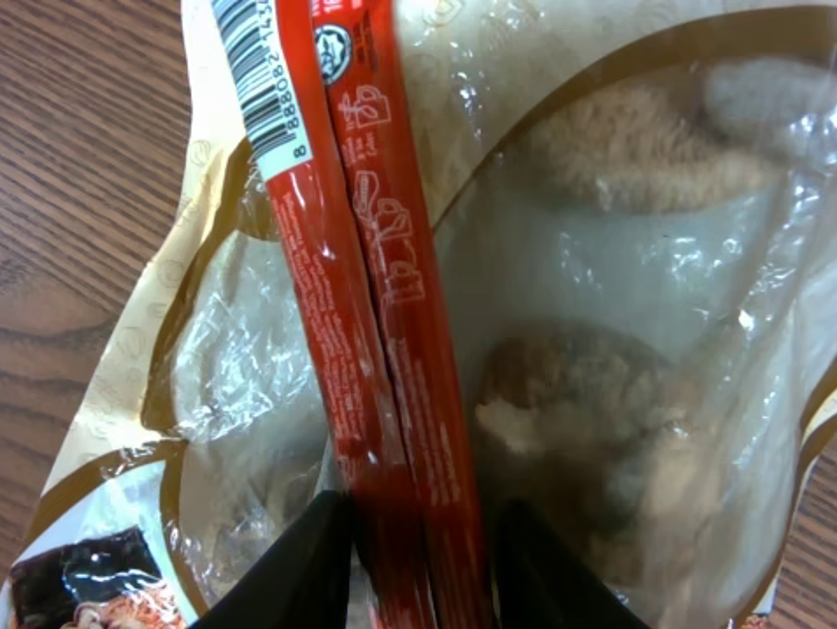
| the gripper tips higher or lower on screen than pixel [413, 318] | lower |
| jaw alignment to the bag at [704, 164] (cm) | right 4.1, up 5.6 |
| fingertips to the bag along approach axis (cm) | 1.3 |
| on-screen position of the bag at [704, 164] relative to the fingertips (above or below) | above |
